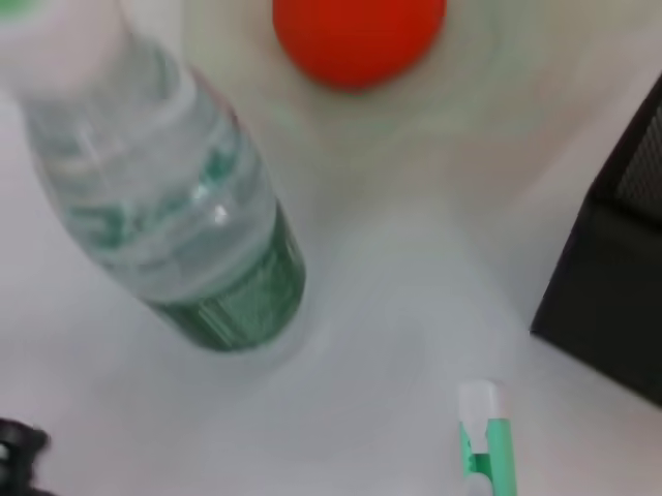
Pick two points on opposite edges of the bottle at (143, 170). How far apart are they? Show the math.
Physical span ≈ 5.6 cm
Edge pixels: (62, 223), (234, 113)
Apparent span = sqrt((234 - 62)^2 + (223 - 113)^2) = 204 px
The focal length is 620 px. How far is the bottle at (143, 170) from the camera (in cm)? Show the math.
Distance = focal length * physical span / apparent span = 620 * 5.6 / 204 = 17.0 cm
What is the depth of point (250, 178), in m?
0.186
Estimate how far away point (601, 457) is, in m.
0.240
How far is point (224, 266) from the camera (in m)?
0.193
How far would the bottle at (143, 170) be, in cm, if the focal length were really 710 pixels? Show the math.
Distance = focal length * physical span / apparent span = 710 * 5.6 / 204 = 19.5 cm
